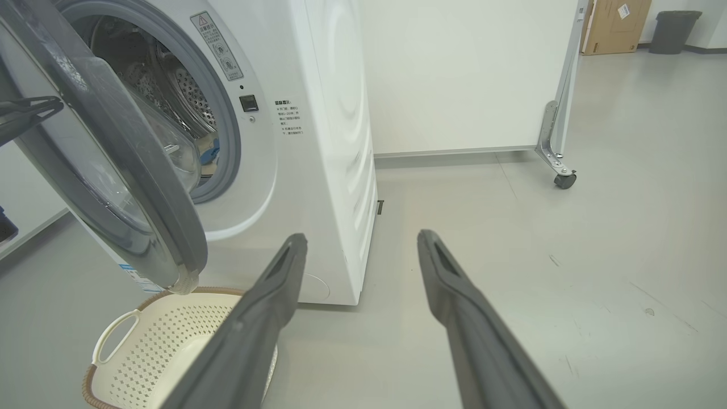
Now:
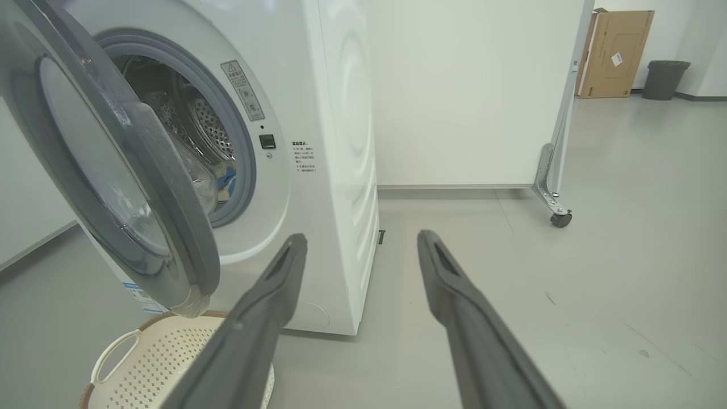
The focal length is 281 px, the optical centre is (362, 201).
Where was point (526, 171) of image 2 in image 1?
[529, 132]
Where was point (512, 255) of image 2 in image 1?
[515, 219]
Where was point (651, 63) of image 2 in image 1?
[659, 15]
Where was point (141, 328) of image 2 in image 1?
[139, 308]
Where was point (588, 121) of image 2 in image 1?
[592, 79]
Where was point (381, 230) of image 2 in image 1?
[380, 201]
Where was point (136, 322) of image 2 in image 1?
[136, 303]
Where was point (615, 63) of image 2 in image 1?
[622, 16]
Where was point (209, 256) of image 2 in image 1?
[191, 229]
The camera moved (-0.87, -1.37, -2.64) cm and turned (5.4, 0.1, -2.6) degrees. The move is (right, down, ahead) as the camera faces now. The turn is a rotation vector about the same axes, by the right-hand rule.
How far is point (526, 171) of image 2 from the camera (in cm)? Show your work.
In image 1: (529, 132)
Lens distortion: small
Without the rotation = (529, 132) rotated by (-5.4, -0.1, 2.6) degrees = (528, 167)
Parallax in y = 167 - 171 = -4 px, too small to triangulate
Depth by eye ~ 106.4 cm
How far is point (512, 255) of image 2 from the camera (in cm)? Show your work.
In image 1: (515, 219)
Lens distortion: small
Without the rotation = (515, 219) rotated by (-5.4, -0.1, 2.6) degrees = (515, 253)
Parallax in x = 515 - 512 = 3 px, too small to triangulate
Depth by eye ~ 84.2 cm
